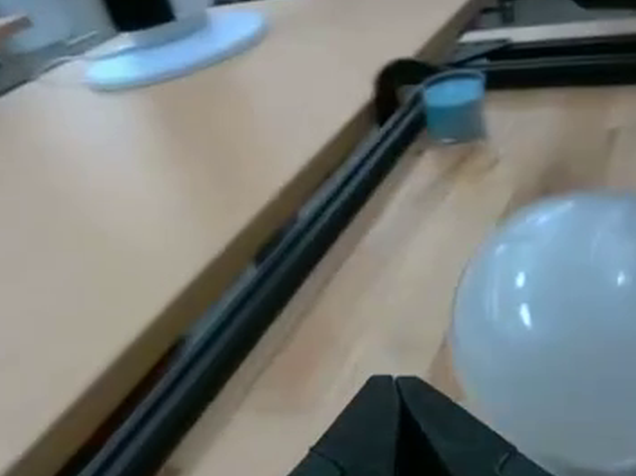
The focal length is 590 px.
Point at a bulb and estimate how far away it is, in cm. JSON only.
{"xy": [602, 348], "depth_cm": 10.0}
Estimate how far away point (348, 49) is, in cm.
73.8
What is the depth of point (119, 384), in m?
0.345
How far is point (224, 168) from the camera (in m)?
0.532
